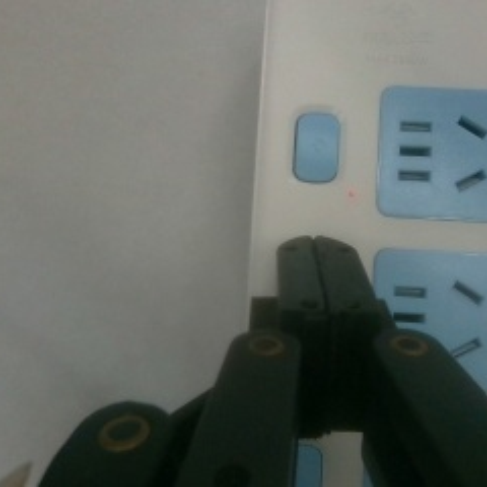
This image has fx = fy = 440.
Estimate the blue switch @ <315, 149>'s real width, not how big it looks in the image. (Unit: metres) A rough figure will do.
About 0.01 metres across.
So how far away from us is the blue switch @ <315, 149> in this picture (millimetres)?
It's roughly 112 millimetres from the lens.
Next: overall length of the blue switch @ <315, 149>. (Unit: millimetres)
It measures roughly 18 millimetres.
